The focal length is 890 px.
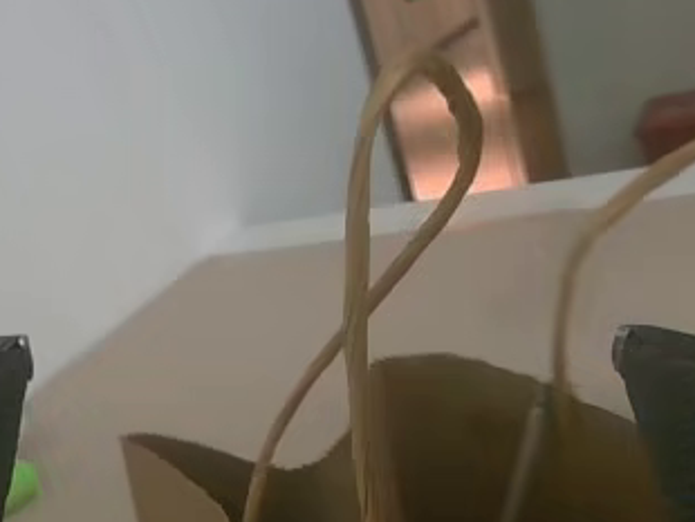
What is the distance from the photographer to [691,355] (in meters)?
0.093

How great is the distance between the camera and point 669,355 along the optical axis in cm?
9.7

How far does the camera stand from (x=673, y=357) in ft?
0.315

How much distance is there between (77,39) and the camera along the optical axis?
84.5cm

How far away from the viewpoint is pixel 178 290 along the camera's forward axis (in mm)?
896

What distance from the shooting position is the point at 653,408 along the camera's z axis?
100 mm
